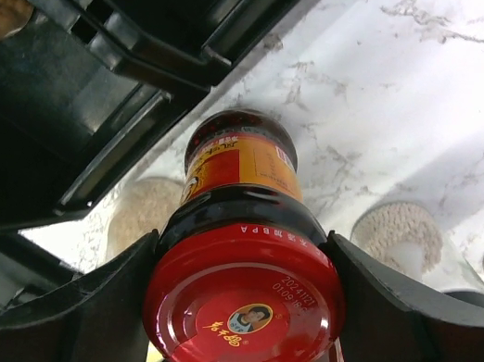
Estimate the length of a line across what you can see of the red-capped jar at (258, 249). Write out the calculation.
Real size ≈ 5.7 cm
Opposite edges: (164, 228), (332, 267)
Size in the image = √((332 − 164)² + (267 − 228)²) = 172 px
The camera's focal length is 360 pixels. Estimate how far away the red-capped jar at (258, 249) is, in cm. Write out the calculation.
Distance from the camera = focal length × real size / size in the image = 360 × 5.7 / 172 = 11.9 cm
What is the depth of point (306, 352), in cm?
12.0
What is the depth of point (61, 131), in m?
0.23
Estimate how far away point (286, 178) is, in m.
0.16
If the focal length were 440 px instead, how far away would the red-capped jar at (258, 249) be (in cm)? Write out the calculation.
Distance from the camera = focal length × real size / size in the image = 440 × 5.7 / 172 = 14.6 cm
